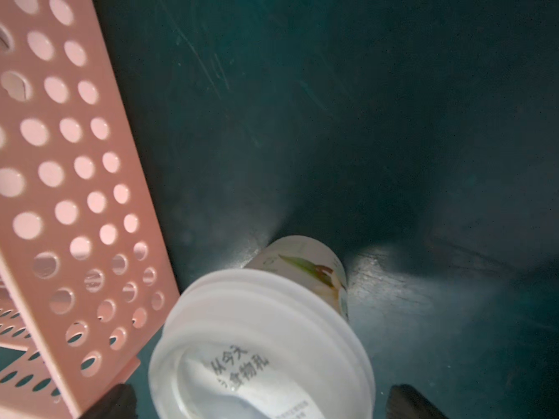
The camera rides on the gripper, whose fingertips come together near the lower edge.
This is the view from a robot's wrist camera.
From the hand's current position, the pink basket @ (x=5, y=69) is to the left.
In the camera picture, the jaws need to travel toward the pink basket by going up.
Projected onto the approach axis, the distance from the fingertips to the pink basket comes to 4.2 cm.
